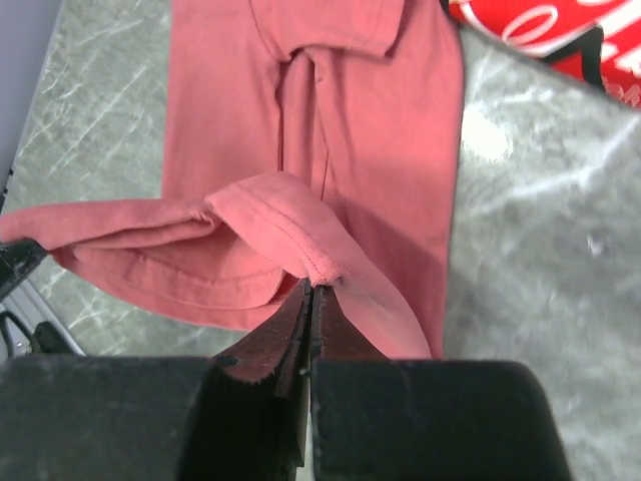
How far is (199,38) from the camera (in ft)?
1.05

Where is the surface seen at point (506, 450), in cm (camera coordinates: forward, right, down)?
(2.9, 1.3, 1.6)

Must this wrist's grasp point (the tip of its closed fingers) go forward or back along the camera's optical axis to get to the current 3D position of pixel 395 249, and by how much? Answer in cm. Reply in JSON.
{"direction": "forward", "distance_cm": 11.5}

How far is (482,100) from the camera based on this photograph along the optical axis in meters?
0.24

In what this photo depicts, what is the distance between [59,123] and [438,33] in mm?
399

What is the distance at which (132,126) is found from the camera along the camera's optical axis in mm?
371

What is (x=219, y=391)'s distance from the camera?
0.04 meters

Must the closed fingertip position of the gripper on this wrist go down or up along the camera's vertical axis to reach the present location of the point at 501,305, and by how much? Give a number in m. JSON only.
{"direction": "down", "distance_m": 0.024}

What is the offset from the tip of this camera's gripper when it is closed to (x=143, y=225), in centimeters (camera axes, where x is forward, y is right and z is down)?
(7.0, -9.8, -2.6)

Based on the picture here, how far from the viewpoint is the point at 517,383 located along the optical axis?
0.03 m

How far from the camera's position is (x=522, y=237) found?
241 mm

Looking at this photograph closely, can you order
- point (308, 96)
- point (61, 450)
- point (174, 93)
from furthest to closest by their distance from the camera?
point (174, 93)
point (308, 96)
point (61, 450)

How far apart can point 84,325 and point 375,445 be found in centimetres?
50.7

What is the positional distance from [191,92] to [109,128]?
0.11 m

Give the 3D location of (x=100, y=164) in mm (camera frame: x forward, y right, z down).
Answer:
(397, -232, -75)

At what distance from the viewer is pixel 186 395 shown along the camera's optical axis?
0.104 ft

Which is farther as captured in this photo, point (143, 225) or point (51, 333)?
point (51, 333)

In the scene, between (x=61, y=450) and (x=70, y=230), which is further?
(x=70, y=230)

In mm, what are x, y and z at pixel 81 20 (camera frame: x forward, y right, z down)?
(383, -243, -215)

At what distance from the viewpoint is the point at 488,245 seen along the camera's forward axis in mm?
250

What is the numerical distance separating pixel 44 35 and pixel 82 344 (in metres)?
0.35

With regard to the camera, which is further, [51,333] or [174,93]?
[51,333]

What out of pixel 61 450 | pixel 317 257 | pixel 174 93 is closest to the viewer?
pixel 61 450

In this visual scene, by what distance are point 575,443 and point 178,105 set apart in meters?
0.39

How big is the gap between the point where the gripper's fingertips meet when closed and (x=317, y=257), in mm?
12

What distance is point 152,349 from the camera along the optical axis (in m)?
0.40

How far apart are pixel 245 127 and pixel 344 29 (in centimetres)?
10.3
